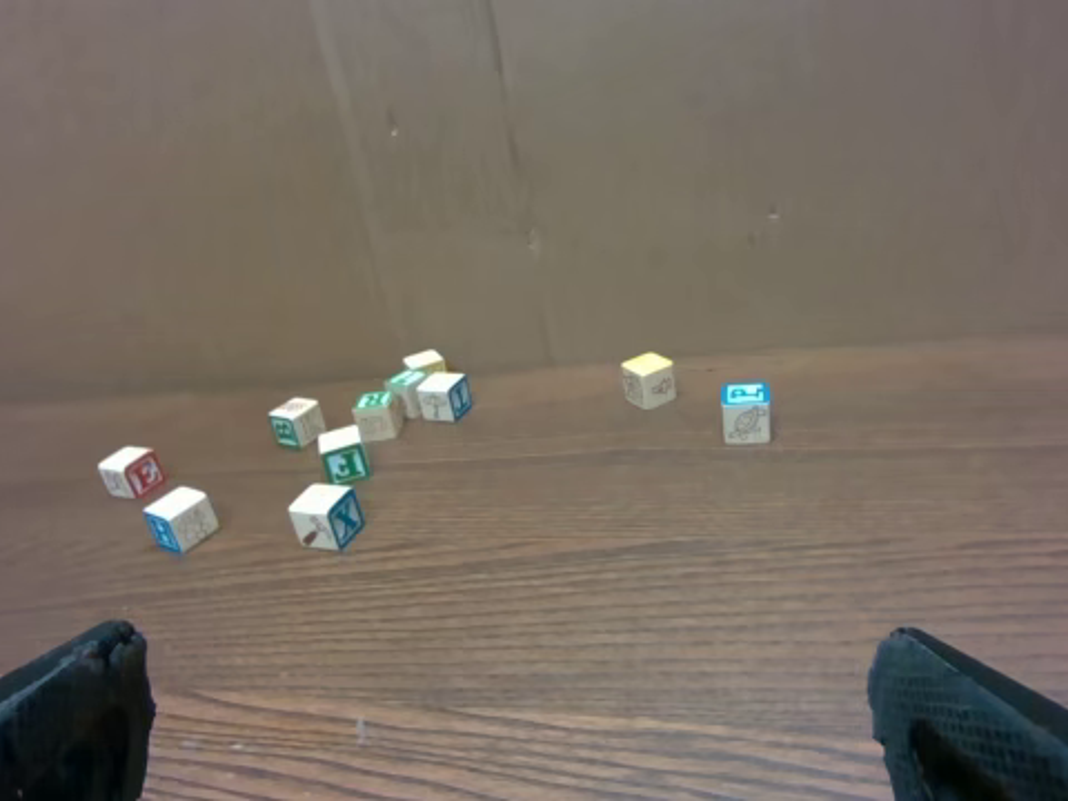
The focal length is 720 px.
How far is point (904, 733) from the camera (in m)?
0.087
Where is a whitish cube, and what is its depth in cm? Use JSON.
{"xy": [181, 515], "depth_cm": 47.5}
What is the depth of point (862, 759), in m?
0.269
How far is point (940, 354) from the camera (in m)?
0.548
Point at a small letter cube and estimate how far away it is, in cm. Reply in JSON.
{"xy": [130, 470], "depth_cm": 55.6}
